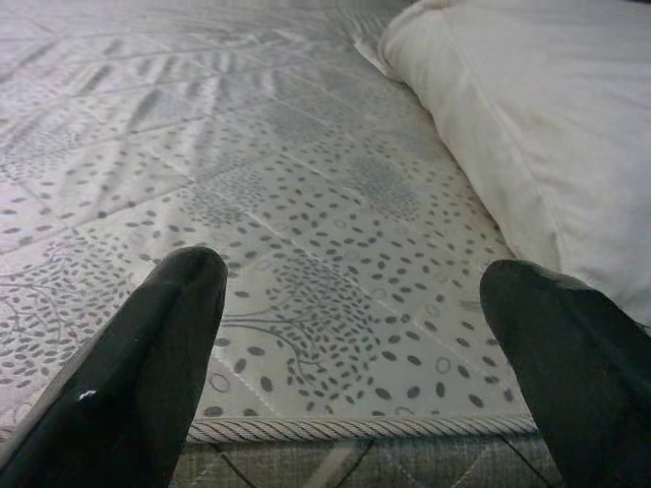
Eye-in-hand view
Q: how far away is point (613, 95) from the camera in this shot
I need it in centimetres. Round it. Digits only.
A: 29
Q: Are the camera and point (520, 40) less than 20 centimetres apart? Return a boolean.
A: False
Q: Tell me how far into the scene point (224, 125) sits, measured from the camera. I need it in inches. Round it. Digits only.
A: 18
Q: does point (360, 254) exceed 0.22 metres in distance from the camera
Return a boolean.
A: True
